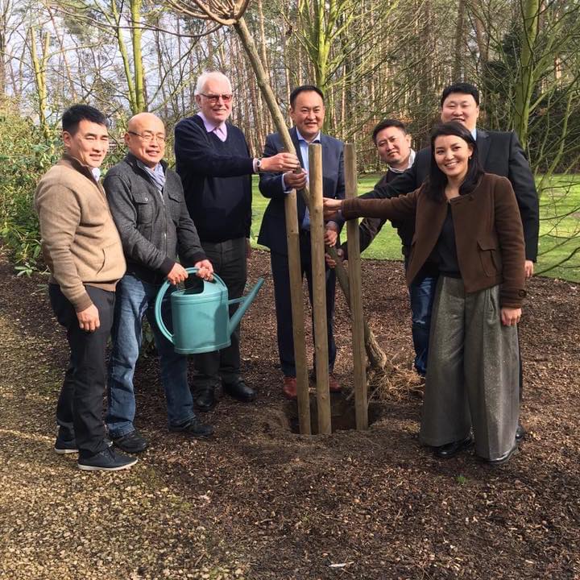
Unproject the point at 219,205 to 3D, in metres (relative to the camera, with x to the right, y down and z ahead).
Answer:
(-0.46, -0.55, 3.71)

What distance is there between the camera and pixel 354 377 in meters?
3.52

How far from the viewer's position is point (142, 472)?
307cm

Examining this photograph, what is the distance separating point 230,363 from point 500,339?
1.91m

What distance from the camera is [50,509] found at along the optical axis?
2.73m

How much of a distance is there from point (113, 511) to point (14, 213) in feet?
22.3

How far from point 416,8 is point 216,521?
990 centimetres

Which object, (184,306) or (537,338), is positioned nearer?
(184,306)

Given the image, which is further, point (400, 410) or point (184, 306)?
point (400, 410)

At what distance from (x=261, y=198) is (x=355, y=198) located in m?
16.2

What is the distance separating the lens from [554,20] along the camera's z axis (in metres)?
4.96

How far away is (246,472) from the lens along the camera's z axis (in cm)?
304

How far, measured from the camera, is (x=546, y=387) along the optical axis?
407 centimetres

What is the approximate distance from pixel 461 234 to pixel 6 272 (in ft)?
24.2

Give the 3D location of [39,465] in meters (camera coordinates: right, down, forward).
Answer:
(-1.40, 0.98, 3.19)

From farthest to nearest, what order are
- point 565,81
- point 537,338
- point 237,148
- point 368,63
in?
point 368,63 > point 565,81 > point 537,338 > point 237,148

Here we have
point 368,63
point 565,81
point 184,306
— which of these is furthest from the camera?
point 368,63

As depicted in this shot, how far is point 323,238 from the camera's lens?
10.6 ft

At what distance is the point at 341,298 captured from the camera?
21.7ft

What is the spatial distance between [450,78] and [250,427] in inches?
394

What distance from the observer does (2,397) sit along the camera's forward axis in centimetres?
425

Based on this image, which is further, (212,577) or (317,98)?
(317,98)

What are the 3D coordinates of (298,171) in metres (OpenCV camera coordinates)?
(0.05, -0.65, 3.14)
